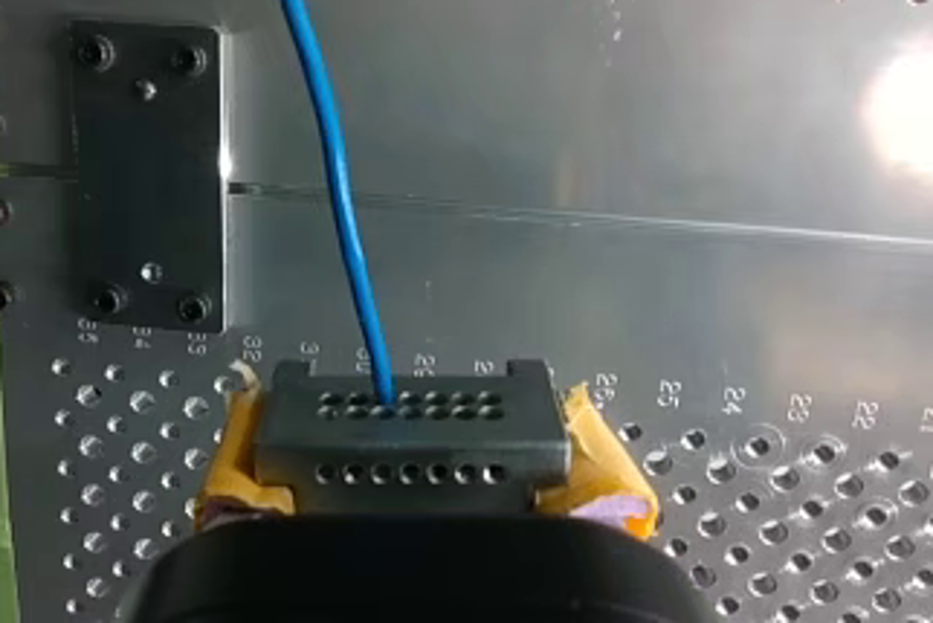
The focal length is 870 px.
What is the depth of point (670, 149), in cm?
26.1
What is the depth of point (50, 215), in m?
0.298
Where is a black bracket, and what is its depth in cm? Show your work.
Pixel: (146, 65)
Edges: (143, 25), (152, 326)
Apparent span = √((152 - 143)² + (326 - 25)²) = 301 px
Physical span ≈ 9.8 cm
Depth = focal length · physical span / apparent span = 870 · 9.8 / 301 = 28.3 cm
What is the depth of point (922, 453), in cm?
27.6
